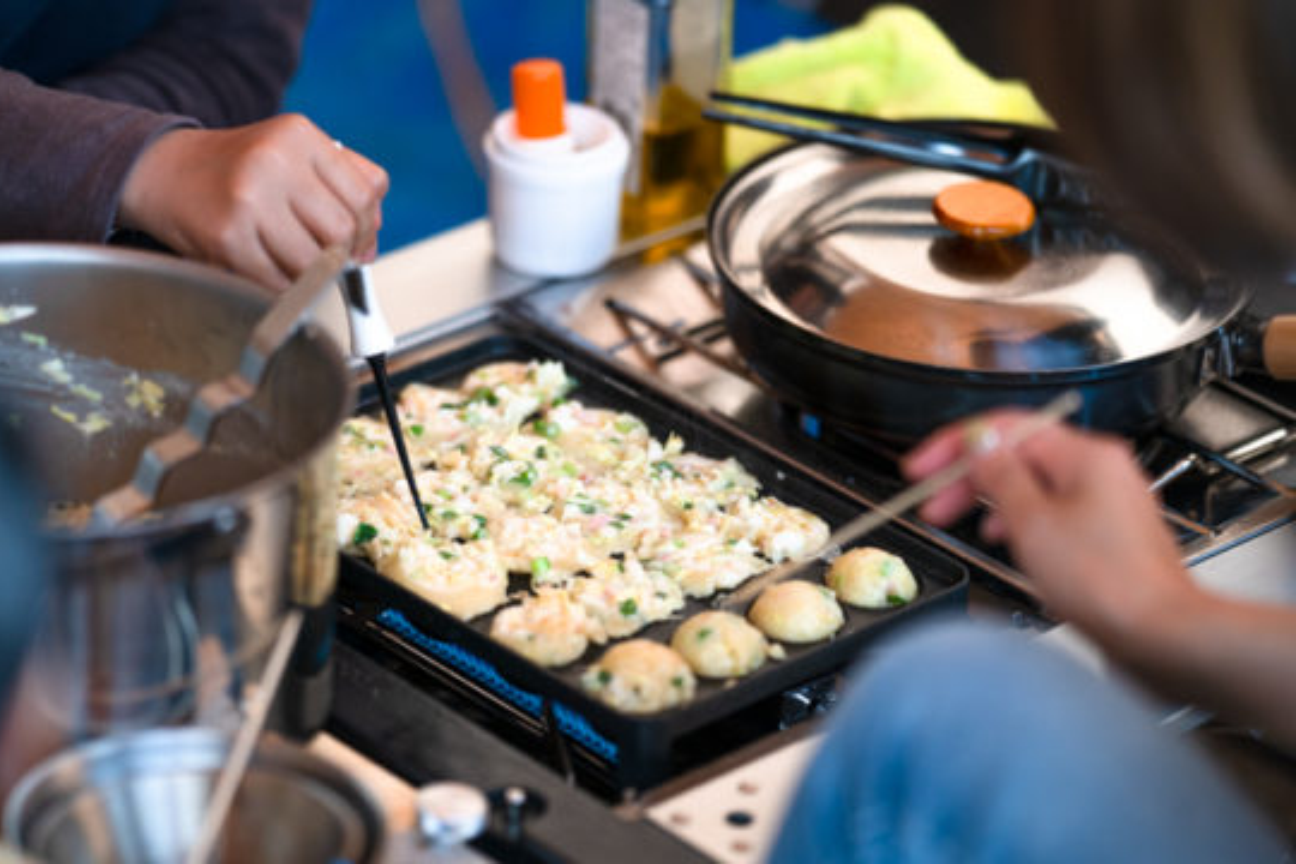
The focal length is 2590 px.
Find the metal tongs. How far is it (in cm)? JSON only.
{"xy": [925, 145], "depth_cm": 131.2}
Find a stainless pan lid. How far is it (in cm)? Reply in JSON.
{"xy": [946, 279], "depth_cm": 124.3}
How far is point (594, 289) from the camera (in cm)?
137.3
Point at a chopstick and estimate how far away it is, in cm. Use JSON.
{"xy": [908, 498], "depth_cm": 97.2}
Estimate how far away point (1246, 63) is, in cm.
84.9
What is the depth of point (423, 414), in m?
1.229
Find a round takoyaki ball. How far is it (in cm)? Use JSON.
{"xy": [639, 678], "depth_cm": 104.7}
